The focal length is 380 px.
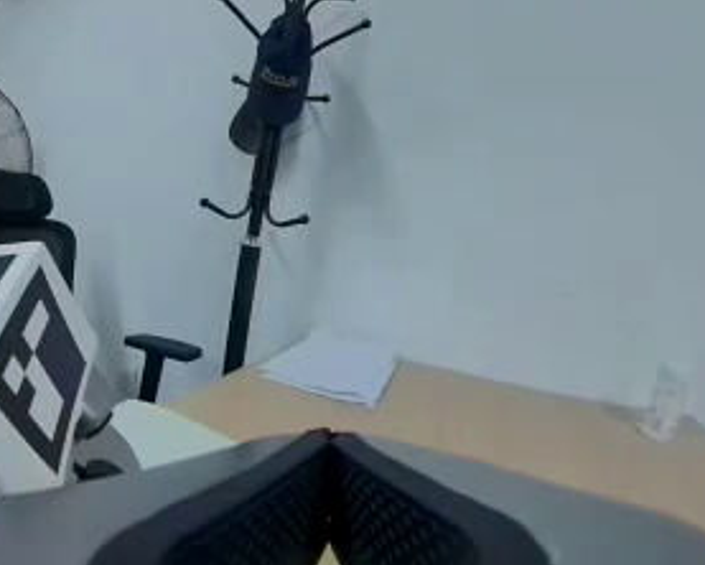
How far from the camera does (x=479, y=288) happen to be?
0.877 meters

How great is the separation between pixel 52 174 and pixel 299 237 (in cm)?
121.4

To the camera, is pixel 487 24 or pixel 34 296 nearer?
pixel 34 296

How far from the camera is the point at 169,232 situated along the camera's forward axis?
1130 millimetres

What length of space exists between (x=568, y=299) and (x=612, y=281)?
10.8 centimetres

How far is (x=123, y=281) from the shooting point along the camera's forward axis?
1.208 m

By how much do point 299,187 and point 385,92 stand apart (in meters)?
0.333

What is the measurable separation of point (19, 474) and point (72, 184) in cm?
162.6

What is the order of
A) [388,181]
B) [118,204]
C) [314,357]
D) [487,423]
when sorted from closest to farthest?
1. [487,423]
2. [314,357]
3. [388,181]
4. [118,204]

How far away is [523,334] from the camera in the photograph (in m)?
0.854

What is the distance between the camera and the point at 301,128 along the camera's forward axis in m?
0.976

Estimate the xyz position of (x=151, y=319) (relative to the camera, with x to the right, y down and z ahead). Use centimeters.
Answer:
(-66.3, 13.0, 117.7)

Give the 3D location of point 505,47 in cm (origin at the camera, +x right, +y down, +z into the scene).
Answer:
(38.0, -56.6, 80.8)

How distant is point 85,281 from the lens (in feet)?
4.184

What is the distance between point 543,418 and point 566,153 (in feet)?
1.886

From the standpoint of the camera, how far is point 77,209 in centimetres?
127.1

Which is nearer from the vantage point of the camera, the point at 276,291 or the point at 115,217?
the point at 276,291

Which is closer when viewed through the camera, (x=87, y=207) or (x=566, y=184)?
(x=566, y=184)

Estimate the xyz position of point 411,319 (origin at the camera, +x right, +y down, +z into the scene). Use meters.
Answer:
(0.142, 0.090, 0.928)

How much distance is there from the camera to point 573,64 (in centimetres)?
76.5

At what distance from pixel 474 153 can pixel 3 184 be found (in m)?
1.291

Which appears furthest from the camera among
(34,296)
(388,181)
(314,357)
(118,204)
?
(118,204)

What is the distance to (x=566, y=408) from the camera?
0.740 metres
